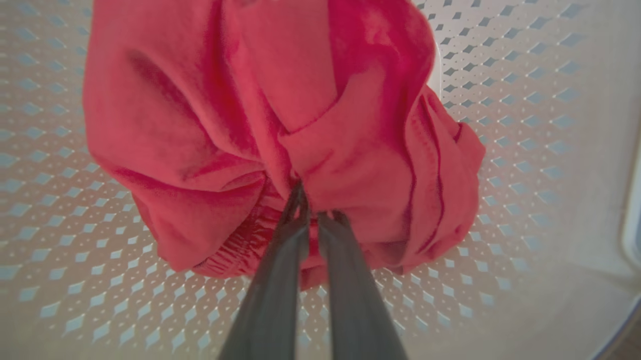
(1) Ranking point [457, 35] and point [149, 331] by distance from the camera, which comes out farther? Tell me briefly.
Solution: The more distant is point [457, 35].
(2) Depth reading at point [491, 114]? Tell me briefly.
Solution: It's 159 mm away.
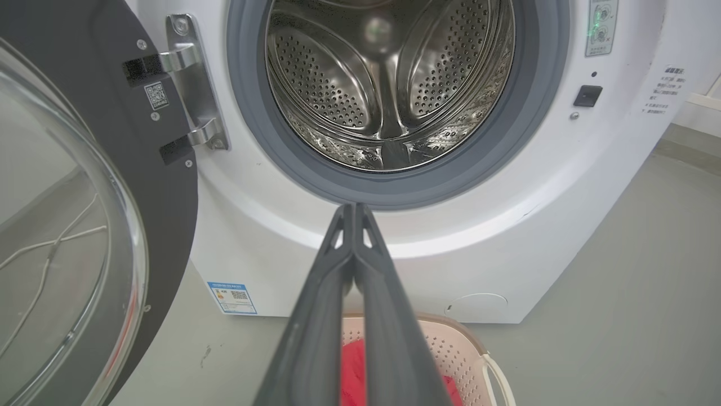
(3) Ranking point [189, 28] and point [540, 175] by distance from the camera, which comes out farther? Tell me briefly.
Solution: The more distant is point [540, 175].
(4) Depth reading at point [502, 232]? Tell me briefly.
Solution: It's 382 mm away.
